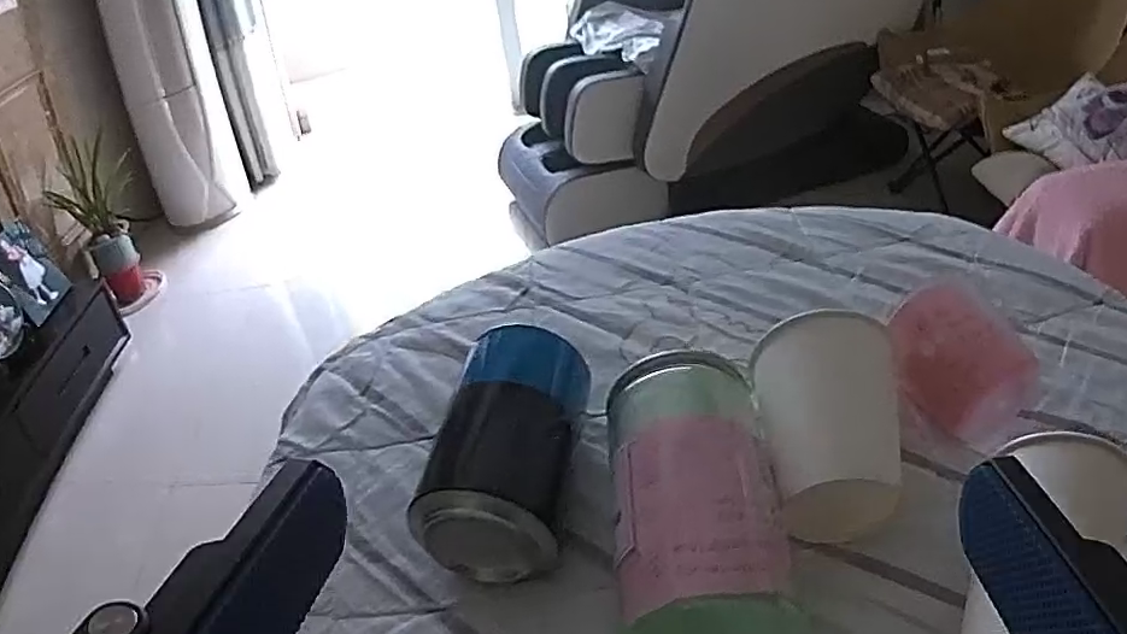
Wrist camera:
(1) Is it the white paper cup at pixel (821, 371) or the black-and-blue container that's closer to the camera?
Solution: The black-and-blue container sits closer.
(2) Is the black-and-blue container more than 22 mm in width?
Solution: Yes
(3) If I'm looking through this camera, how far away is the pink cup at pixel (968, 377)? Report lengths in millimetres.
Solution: I'd say 325 mm.
